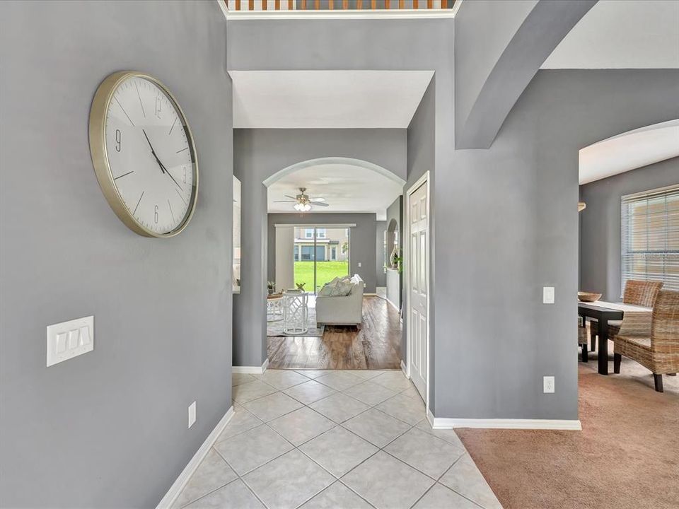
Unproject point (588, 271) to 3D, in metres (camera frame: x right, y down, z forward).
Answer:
(4.51, 0.30, 5.49)

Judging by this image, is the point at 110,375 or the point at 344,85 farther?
the point at 344,85

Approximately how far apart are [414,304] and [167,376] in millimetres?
2216

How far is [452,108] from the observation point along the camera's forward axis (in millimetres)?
2283

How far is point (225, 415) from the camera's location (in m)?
2.32

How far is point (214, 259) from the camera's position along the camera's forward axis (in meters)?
2.14

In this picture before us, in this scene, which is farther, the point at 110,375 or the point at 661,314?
the point at 661,314

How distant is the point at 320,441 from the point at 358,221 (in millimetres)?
8066

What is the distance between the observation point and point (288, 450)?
202 cm

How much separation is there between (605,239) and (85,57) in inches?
271

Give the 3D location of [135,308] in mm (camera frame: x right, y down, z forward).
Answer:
(-894, 237, 1330)

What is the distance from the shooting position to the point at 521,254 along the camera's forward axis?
7.52 ft

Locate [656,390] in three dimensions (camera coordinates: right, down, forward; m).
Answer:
(3.02, 1.30, 2.89)

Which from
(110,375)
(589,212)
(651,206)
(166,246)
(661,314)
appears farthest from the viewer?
(589,212)

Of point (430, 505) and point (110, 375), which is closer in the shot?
point (110, 375)

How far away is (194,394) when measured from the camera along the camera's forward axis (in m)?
1.84

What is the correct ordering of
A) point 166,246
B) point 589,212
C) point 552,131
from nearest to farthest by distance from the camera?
point 166,246, point 552,131, point 589,212

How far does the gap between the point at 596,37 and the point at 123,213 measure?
9.59 feet

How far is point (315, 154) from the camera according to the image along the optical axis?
11.0 ft

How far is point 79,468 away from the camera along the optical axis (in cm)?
104

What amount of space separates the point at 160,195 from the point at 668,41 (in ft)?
10.6

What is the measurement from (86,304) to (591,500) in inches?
103

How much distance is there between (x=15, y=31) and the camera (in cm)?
84
